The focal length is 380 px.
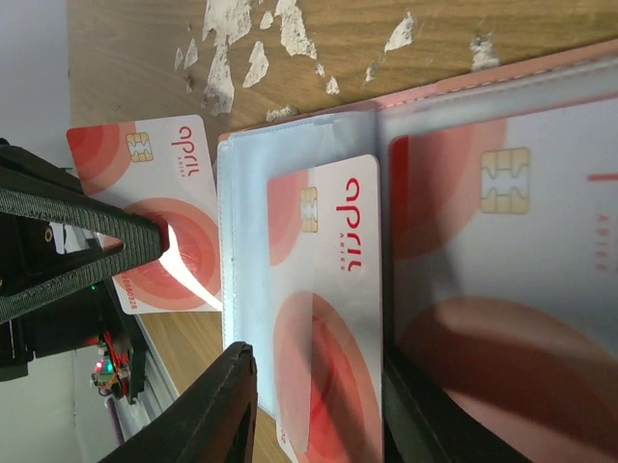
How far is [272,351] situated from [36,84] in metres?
0.56

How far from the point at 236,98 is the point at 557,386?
14.0cm

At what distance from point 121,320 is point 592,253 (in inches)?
13.15

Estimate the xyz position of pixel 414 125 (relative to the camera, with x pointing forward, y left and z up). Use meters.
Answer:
(0.086, -0.024, 0.024)

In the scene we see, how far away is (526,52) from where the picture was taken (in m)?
0.07

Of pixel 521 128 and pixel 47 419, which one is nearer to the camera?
pixel 521 128

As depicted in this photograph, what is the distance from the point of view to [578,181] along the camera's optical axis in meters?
0.06

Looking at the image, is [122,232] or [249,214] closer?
[249,214]

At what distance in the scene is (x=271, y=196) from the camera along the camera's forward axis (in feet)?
0.38

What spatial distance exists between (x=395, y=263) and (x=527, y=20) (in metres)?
0.06

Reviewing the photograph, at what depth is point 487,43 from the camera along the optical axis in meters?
0.07

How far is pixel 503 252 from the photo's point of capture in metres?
0.07

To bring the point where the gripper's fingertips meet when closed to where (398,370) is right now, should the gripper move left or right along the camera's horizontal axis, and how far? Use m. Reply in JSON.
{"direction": "right", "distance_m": 0.017}

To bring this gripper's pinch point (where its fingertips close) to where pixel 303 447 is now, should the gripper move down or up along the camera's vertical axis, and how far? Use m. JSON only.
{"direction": "down", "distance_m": 0.028}

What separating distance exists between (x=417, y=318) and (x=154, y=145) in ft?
0.39

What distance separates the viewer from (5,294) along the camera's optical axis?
0.15 m

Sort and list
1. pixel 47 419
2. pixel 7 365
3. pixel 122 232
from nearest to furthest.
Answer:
pixel 122 232, pixel 7 365, pixel 47 419

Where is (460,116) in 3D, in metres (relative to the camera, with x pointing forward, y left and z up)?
(0.078, -0.031, 0.024)

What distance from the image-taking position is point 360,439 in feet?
0.28

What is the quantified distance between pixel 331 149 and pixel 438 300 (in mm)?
45

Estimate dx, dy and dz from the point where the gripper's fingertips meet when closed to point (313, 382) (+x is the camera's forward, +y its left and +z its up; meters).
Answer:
(0.004, 0.000, -0.007)

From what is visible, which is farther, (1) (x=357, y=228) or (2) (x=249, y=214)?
(2) (x=249, y=214)

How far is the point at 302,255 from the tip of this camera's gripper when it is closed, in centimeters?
2.8

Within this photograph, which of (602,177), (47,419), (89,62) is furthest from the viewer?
(47,419)

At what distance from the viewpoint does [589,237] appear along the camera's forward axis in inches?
2.45

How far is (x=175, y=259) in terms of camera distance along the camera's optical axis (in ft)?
0.54

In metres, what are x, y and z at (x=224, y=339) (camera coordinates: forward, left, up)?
(0.147, 0.033, -0.041)
